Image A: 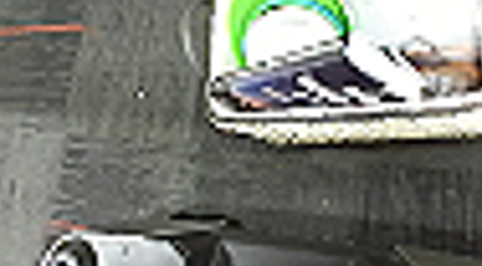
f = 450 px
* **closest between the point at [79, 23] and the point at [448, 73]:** point at [448, 73]
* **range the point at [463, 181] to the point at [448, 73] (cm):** 16
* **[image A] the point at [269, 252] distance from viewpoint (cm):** 53
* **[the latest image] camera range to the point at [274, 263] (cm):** 53
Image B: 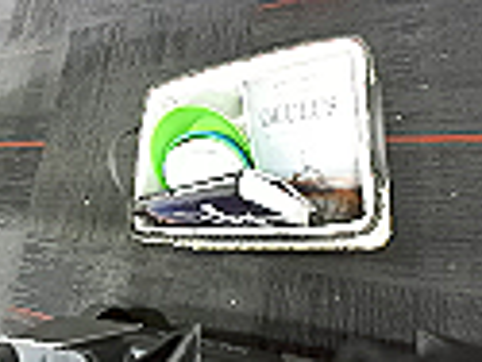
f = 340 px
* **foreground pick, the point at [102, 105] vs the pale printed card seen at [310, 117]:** pale printed card seen at [310, 117]
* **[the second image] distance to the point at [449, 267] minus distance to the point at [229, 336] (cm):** -13
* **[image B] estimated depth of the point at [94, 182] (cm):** 86
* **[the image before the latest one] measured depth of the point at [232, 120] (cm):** 63
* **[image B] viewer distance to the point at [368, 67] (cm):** 46
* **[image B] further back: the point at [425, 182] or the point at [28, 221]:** point at [28, 221]
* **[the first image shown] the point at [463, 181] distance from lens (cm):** 60
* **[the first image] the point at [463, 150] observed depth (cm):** 61
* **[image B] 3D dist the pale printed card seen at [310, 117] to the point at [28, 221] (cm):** 83
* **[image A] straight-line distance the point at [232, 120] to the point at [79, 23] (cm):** 65
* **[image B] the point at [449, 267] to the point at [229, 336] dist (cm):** 40
